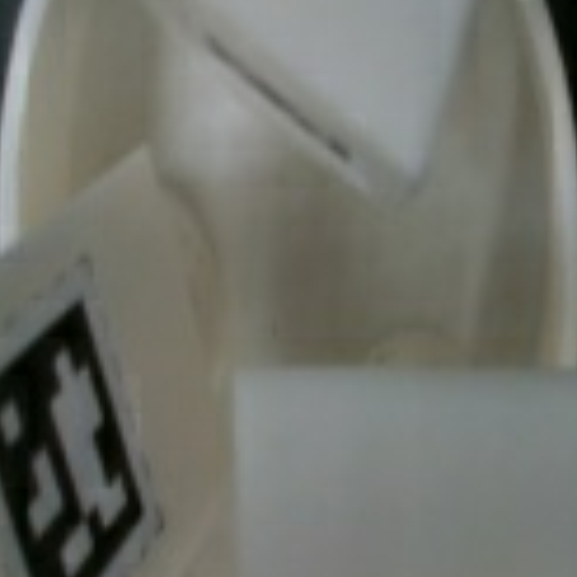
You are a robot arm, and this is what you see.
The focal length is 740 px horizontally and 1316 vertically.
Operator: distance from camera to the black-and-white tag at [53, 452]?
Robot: about 10.1 centimeters
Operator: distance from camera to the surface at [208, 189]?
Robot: about 14.8 centimeters
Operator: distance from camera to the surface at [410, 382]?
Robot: about 7.1 centimeters
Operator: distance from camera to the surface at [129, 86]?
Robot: about 14.6 centimeters
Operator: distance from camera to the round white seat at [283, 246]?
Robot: about 14.6 centimeters
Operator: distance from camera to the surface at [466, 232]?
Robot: about 13.9 centimeters
